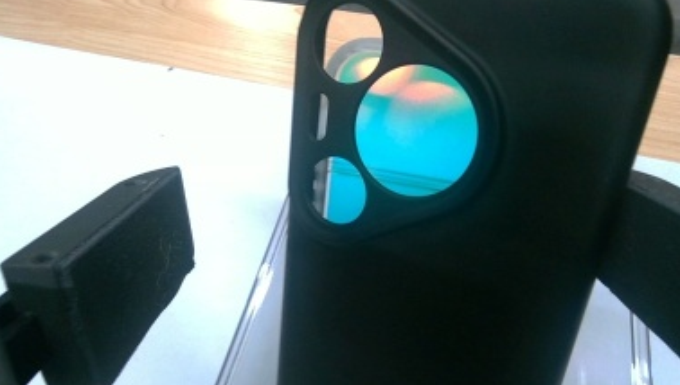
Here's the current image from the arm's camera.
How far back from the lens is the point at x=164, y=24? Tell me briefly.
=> Depth: 0.322 m.
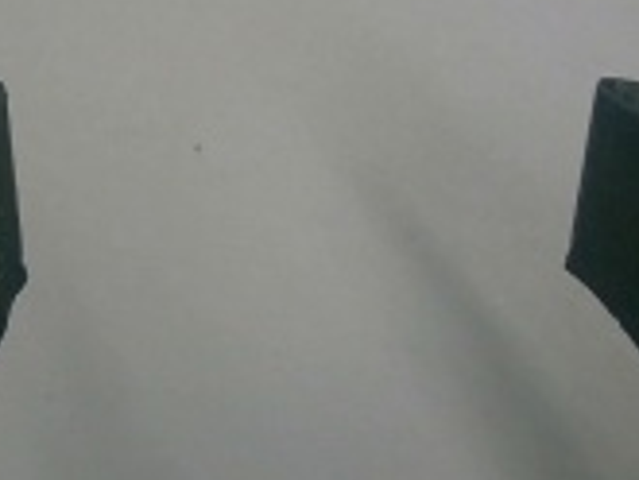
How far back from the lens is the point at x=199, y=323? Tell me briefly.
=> Depth: 0.171 m.
